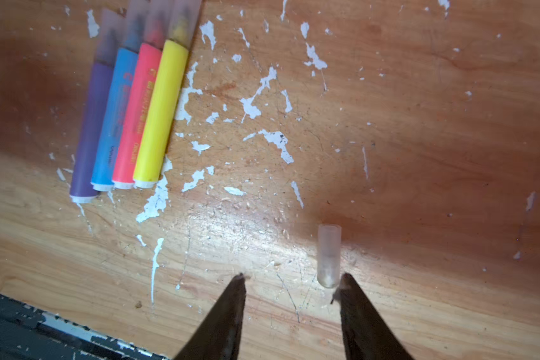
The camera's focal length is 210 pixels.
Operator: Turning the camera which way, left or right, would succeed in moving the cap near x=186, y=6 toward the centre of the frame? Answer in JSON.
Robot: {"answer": "left"}
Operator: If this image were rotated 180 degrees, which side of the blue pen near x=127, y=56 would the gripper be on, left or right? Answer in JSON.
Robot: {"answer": "left"}
